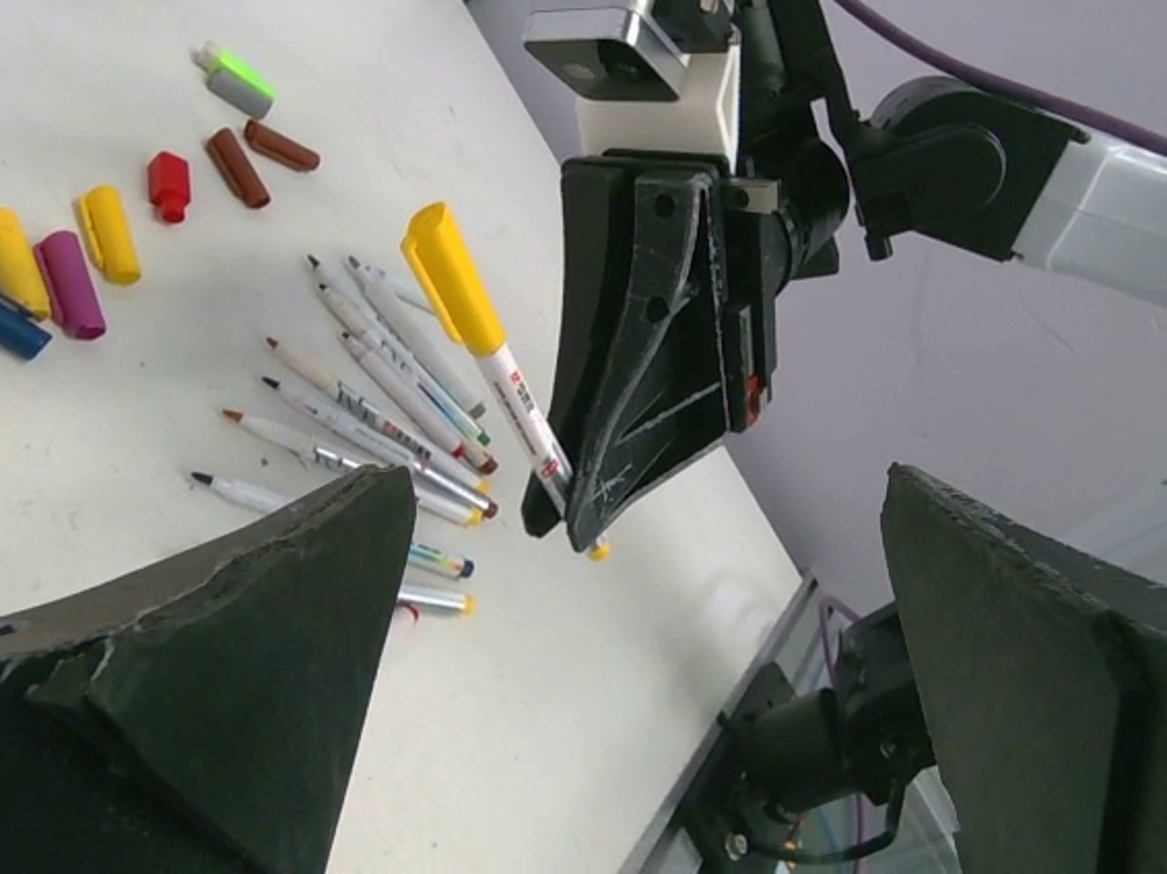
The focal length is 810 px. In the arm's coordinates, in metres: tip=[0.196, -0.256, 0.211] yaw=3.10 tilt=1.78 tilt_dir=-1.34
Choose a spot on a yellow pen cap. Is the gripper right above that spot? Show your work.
Yellow pen cap: at (11, 256)
Spot straight below the gripper: (81, 834)
Error right in the image: about -0.129 m
Error up in the image: about 0.135 m
Image right, in the arm's axes = (cos(yaw), sin(yaw)) = (cos(3.10), sin(3.10)) = (-0.999, 0.042)
Image up, in the arm's axes = (-sin(yaw), cos(yaw)) = (-0.042, -0.999)
Move = error right * image right + error up * image up = -0.129 * (-0.999, 0.042) + 0.135 * (-0.042, -0.999) = (0.123, -0.140) m
Target = tip + move = (0.196, -0.256) + (0.123, -0.140) = (0.319, -0.396) m
Distance to move = sqrt(0.123^2 + (-0.140)^2) = 0.186 m
Lined up (within 0.02 m)? 0.186 >= 0.02, so no
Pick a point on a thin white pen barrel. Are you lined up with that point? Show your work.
Thin white pen barrel: at (502, 370)
Spot straight below the gripper: (81, 834)
Error right in the image: about -0.012 m, ignoring height (the point only appears right of the landing spot because of the viewpoint)
Error up in the image: about 0.072 m
Image right, in the arm's axes = (cos(yaw), sin(yaw)) = (cos(3.10), sin(3.10)) = (-0.999, 0.042)
Image up, in the arm's axes = (-sin(yaw), cos(yaw)) = (-0.042, -0.999)
Move = error right * image right + error up * image up = -0.012 * (-0.999, 0.042) + 0.072 * (-0.042, -0.999) = (0.009, -0.072) m
Target = tip + move = (0.196, -0.256) + (0.009, -0.072) = (0.205, -0.328) m
Distance to move = sqrt(0.009^2 + (-0.072)^2) = 0.073 m
Lined up (within 0.02 m)? 0.073 >= 0.02, so no
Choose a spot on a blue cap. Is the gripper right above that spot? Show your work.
Blue cap: at (7, 322)
Spot straight below the gripper: (81, 834)
Error right in the image: about -0.113 m
Error up in the image: about 0.110 m
Image right, in the arm's axes = (cos(yaw), sin(yaw)) = (cos(3.10), sin(3.10)) = (-0.999, 0.042)
Image up, in the arm's axes = (-sin(yaw), cos(yaw)) = (-0.042, -0.999)
Move = error right * image right + error up * image up = -0.113 * (-0.999, 0.042) + 0.110 * (-0.042, -0.999) = (0.108, -0.115) m
Target = tip + move = (0.196, -0.256) + (0.108, -0.115) = (0.304, -0.371) m
Distance to move = sqrt(0.108^2 + (-0.115)^2) = 0.158 m
Lined up (within 0.02 m)? 0.158 >= 0.02, so no
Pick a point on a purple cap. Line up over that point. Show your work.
Purple cap: at (75, 308)
Spot straight below the gripper: (81, 834)
Error right in the image: about -0.105 m
Error up in the image: about 0.135 m
Image right, in the arm's axes = (cos(yaw), sin(yaw)) = (cos(3.10), sin(3.10)) = (-0.999, 0.042)
Image up, in the arm's axes = (-sin(yaw), cos(yaw)) = (-0.042, -0.999)
Move = error right * image right + error up * image up = -0.105 * (-0.999, 0.042) + 0.135 * (-0.042, -0.999) = (0.099, -0.139) m
Target = tip + move = (0.196, -0.256) + (0.099, -0.139) = (0.295, -0.395) m
Distance to move = sqrt(0.099^2 + (-0.139)^2) = 0.171 m
Lined up to begin with (within 0.02 m)? 0.171 >= 0.02, so no
